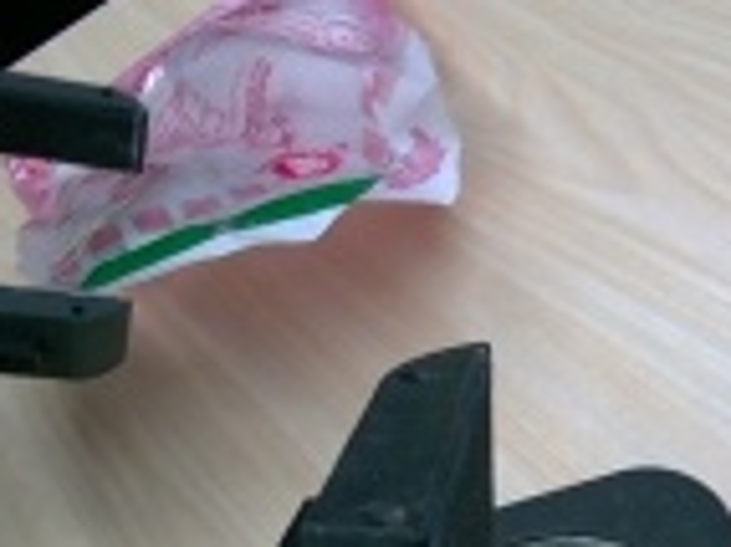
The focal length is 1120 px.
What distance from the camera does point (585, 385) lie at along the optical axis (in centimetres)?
30.7

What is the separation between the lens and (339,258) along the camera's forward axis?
381 millimetres

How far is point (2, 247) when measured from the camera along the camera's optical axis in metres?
0.46

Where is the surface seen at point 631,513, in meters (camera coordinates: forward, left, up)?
(0.184, -0.045, -0.041)

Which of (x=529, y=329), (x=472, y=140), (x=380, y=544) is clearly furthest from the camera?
(x=472, y=140)

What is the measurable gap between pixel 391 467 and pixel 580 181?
29.1 centimetres

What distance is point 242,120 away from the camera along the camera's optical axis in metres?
0.38

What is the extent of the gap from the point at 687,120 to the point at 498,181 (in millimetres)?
66

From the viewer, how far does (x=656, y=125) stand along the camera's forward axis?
1.195ft

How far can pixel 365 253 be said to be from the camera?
0.38 meters

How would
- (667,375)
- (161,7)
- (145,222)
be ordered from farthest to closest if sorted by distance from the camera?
1. (161,7)
2. (145,222)
3. (667,375)

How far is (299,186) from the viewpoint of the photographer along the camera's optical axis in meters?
0.35

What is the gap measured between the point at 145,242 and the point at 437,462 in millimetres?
281

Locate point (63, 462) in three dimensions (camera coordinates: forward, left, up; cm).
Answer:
(36.8, 9.1, -5.9)

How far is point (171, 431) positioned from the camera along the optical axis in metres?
0.36

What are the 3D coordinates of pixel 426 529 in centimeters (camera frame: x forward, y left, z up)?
(7.3, -0.4, -1.7)

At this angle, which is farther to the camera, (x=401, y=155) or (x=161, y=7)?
(x=161, y=7)

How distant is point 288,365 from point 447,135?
0.09 metres

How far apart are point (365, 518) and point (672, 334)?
247mm

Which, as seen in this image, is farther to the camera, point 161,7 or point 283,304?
point 161,7

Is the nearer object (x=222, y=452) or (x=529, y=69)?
(x=222, y=452)

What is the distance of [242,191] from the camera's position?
35.2 centimetres

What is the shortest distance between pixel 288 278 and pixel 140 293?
0.06m
